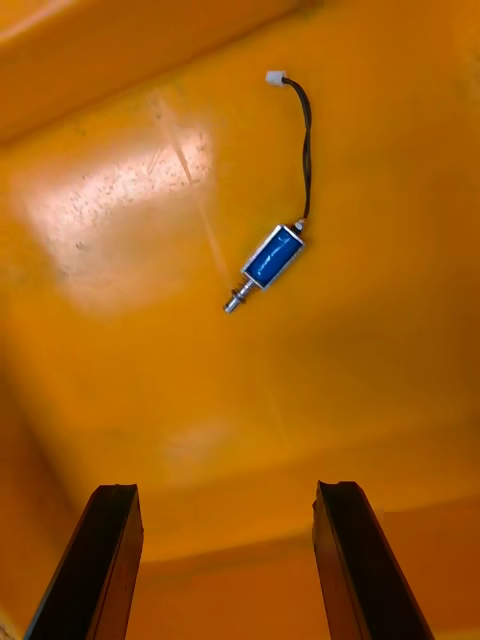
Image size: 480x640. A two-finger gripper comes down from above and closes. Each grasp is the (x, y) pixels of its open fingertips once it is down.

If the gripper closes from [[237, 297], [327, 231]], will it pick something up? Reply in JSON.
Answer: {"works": true}

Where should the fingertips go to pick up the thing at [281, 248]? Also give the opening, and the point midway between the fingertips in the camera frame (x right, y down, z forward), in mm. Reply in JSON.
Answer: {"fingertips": [[243, 230], [301, 279]], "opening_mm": 38, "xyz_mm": [21, -27, 195]}

